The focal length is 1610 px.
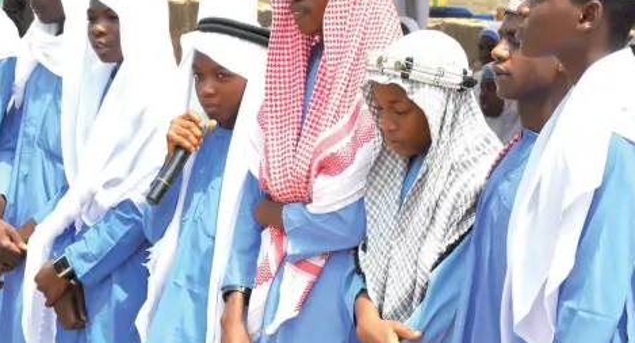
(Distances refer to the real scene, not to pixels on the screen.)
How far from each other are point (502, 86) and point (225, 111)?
4.20 ft

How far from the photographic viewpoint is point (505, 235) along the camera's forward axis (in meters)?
3.70

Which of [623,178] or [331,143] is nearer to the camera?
[623,178]

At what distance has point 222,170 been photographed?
16.0ft

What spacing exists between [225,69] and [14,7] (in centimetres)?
677

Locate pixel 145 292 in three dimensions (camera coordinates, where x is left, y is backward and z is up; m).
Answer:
(0.56, -5.27, -0.40)

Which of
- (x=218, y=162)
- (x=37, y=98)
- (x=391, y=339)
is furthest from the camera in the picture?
(x=37, y=98)

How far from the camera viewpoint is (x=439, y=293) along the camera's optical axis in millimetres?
4009

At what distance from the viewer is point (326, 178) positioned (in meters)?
4.35

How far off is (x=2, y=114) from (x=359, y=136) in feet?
6.97

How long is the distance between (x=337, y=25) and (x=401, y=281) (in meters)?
0.77

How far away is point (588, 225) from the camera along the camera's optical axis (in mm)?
3339

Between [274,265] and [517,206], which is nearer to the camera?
[517,206]

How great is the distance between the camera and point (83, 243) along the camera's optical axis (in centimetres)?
523

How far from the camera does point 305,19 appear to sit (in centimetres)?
451

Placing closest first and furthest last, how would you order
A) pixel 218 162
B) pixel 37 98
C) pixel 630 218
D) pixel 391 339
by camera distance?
pixel 630 218 < pixel 391 339 < pixel 218 162 < pixel 37 98

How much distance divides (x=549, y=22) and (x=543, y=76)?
0.87ft

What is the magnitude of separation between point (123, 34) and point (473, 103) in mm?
1638

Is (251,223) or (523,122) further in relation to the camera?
(251,223)

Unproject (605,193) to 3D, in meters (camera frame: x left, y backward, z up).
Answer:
(-0.59, -3.31, -0.04)

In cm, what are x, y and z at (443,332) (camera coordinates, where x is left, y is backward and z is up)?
(-31, -402, -40)

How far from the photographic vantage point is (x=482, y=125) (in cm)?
410

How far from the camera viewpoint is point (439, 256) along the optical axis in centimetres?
402
